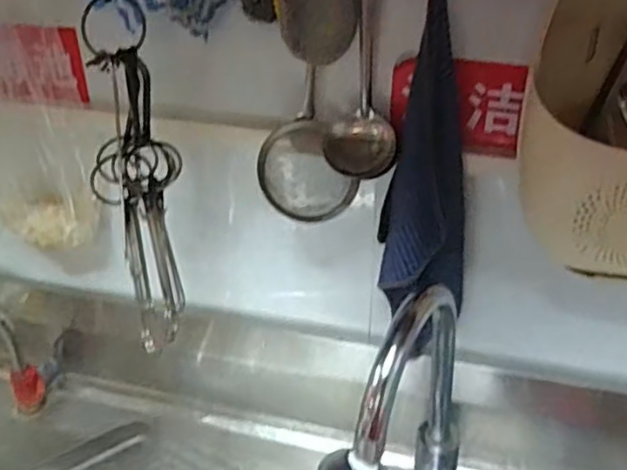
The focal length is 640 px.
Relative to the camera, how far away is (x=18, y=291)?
0.882 metres

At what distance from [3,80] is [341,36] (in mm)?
341

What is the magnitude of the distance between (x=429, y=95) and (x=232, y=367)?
432 millimetres

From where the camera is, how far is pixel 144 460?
0.705 m

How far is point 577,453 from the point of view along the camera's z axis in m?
0.732

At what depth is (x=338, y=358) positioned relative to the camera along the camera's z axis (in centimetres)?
74.7

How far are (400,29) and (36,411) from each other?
2.093 feet

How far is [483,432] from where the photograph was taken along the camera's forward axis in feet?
2.466

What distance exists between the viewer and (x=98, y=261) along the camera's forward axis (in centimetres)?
83.3

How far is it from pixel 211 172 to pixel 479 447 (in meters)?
0.435

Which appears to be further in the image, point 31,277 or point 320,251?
point 31,277

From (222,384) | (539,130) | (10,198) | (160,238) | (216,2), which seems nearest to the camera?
(539,130)

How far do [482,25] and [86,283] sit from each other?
0.598 meters

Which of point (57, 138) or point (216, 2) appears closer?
point (216, 2)

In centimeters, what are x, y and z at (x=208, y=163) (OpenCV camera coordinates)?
(-11.6, -8.0, 69.7)

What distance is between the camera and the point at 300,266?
734 mm

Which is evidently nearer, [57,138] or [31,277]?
[57,138]

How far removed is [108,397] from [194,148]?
1.168 ft

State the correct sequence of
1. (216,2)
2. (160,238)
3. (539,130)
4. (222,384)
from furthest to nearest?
(222,384)
(160,238)
(216,2)
(539,130)

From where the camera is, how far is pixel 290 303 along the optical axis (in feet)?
2.492

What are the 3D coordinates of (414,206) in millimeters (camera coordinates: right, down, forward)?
(96, -28, 601)

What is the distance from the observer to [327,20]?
537 millimetres

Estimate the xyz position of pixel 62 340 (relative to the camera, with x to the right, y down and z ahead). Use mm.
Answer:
(-322, 133, 830)
